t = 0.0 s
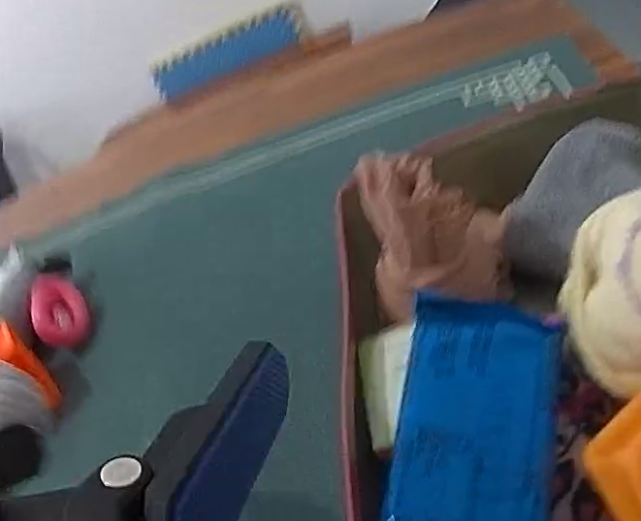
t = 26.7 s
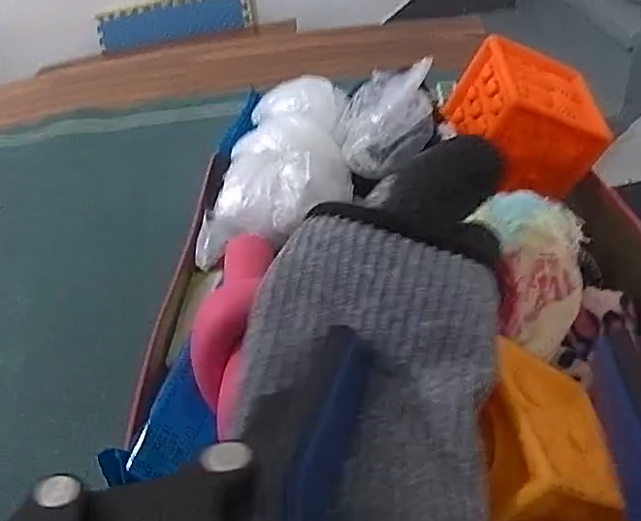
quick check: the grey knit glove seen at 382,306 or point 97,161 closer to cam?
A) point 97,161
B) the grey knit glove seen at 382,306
B
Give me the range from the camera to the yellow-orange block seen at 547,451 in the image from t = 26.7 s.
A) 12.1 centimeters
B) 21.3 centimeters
A
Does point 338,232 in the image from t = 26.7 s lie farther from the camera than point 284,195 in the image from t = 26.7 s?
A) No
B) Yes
A
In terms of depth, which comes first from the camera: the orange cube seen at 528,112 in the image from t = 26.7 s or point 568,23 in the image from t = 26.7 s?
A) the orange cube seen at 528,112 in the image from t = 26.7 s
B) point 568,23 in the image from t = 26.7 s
A
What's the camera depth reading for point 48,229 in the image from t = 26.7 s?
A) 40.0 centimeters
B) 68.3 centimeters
A
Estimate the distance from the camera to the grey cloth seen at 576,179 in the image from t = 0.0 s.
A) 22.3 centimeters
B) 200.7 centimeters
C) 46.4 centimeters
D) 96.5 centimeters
A
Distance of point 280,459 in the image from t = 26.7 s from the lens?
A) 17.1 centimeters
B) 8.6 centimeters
B
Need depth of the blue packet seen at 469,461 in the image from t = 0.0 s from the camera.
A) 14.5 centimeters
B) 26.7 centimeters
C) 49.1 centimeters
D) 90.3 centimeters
A
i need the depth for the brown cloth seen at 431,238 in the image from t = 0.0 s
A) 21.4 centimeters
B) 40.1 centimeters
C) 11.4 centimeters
A
